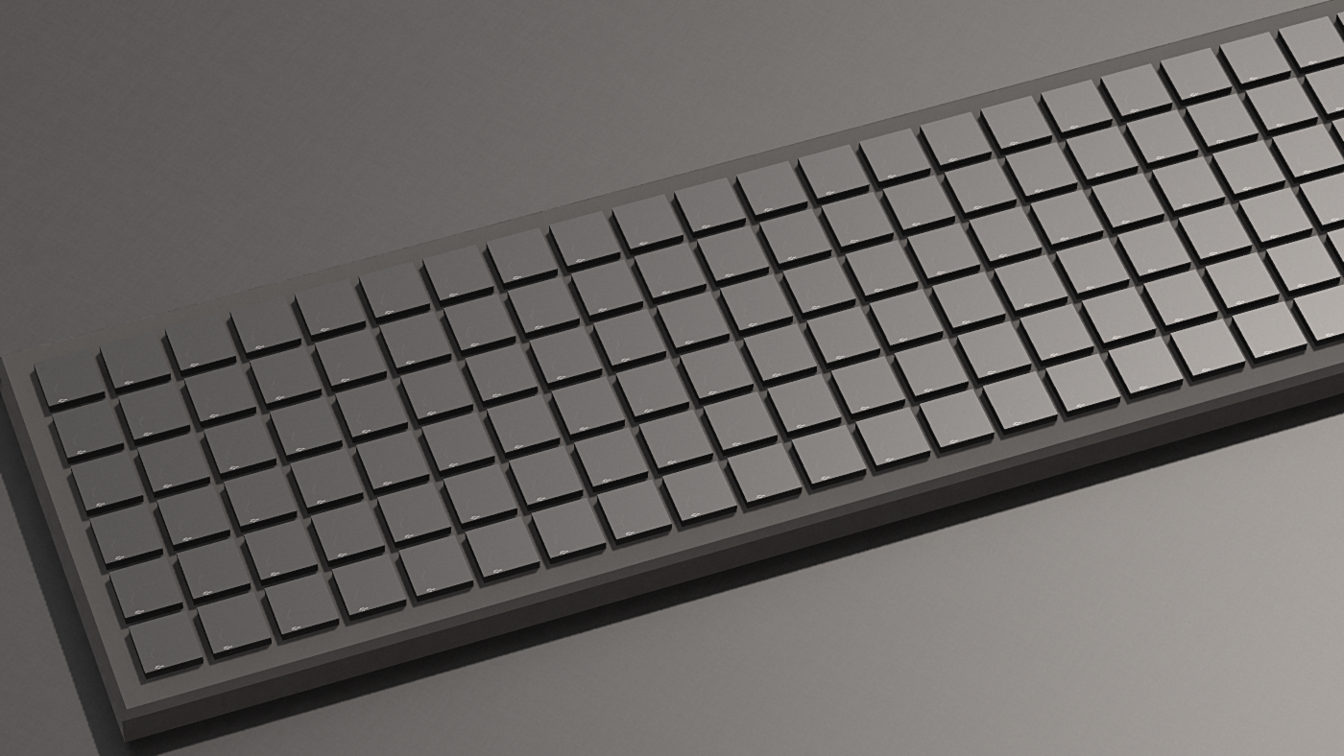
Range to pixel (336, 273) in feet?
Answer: ~4.6 feet
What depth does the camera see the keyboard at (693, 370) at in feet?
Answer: ~4.6 feet
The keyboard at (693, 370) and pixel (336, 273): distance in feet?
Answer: ~0.4 feet
